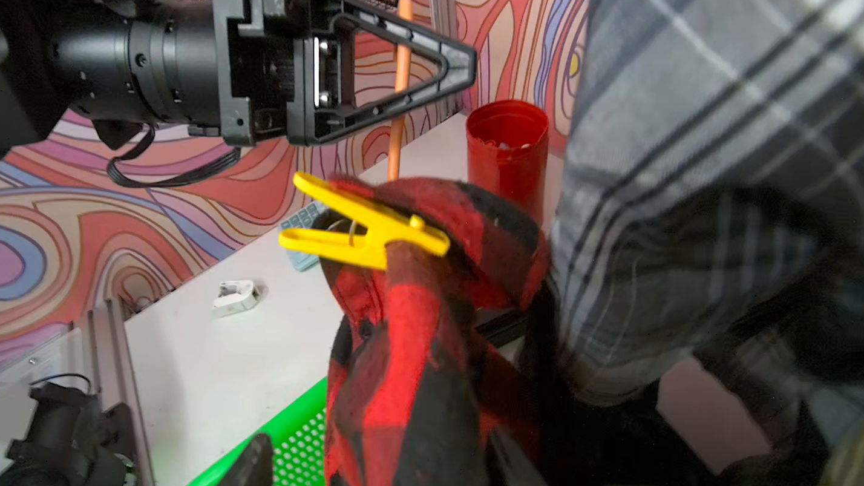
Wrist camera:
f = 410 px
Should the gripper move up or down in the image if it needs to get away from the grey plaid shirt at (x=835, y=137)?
down
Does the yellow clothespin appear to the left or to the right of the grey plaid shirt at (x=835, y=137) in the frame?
left
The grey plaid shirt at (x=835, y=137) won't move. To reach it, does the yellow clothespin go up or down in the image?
up
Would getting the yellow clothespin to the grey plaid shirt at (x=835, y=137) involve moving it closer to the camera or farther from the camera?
closer
